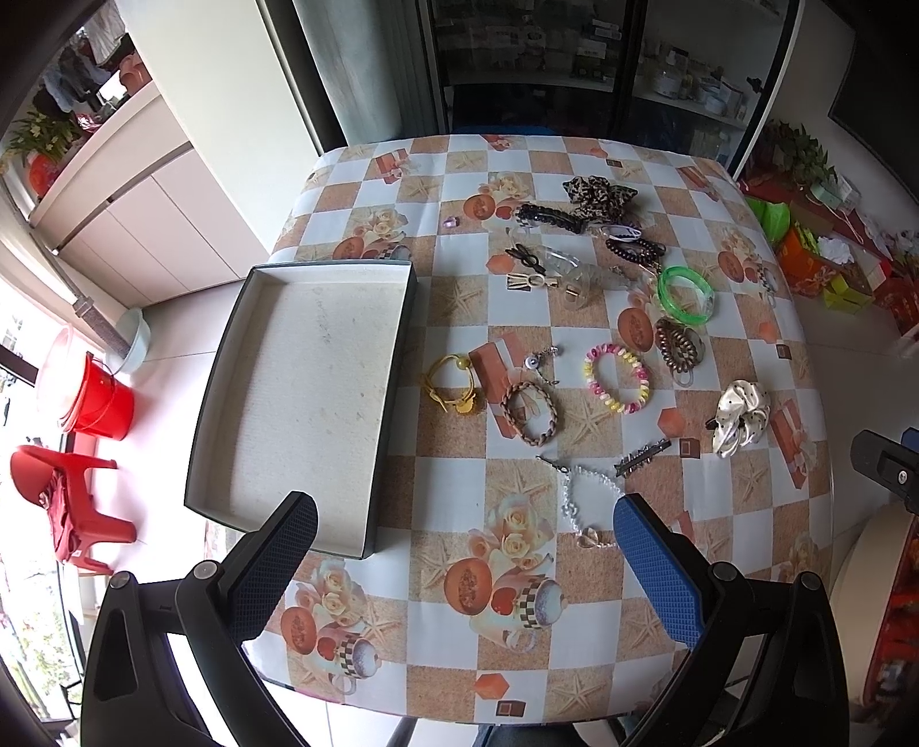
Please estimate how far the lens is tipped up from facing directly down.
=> Around 23 degrees
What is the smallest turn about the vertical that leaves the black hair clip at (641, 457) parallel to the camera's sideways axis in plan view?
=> Around 23 degrees
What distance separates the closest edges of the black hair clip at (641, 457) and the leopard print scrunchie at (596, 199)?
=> Around 9.7 in
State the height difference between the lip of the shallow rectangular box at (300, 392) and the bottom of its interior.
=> Around 1.1 in
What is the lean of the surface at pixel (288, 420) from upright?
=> Around 87 degrees
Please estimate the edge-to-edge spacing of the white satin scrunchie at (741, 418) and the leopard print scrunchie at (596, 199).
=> Around 8.8 in
